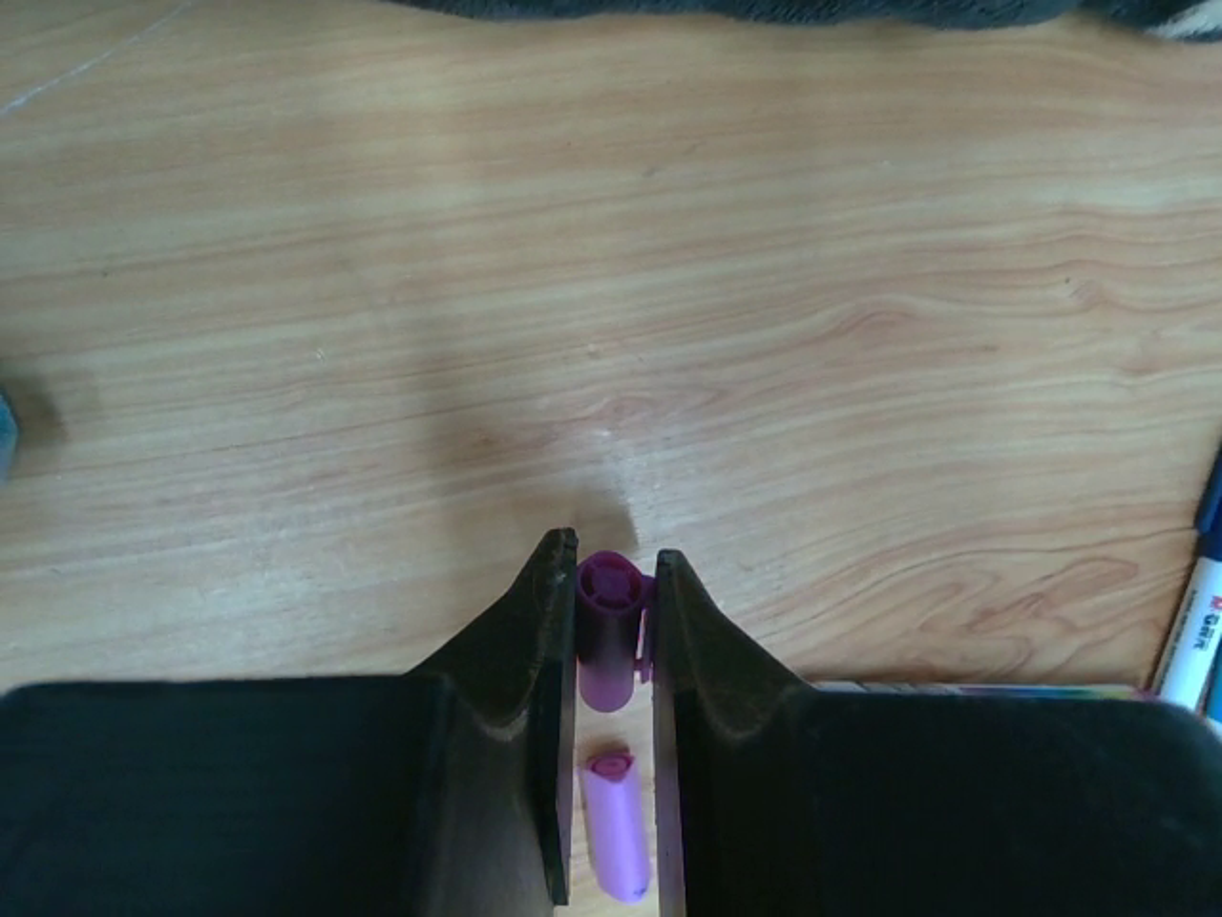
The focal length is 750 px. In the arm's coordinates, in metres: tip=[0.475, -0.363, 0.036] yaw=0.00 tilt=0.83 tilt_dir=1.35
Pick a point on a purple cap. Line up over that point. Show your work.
Purple cap: pixel (610, 648)
Going straight down, the gripper lands at: (619, 558)
Offset right in the picture: about -0.006 m
Offset up in the picture: about -0.012 m
Picture right, in the arm's axes = (cos(yaw), sin(yaw)) = (cos(0.00), sin(0.00)) = (1.000, 0.000)
Picture up, in the arm's axes = (-sin(yaw), cos(yaw)) = (0.000, 1.000)
Move = offset right * picture right + offset up * picture up = -0.006 * (1.000, 0.000) + (-0.012) * (0.000, 1.000) = (-0.006, -0.012) m
New position = tip + move = (0.475, -0.363) + (-0.006, -0.012) = (0.469, -0.375) m
Distance to move = sqrt((-0.006)^2 + (-0.012)^2) = 0.013 m
Lined up already (within 0.02 m)? 0.013 < 0.02, so yes
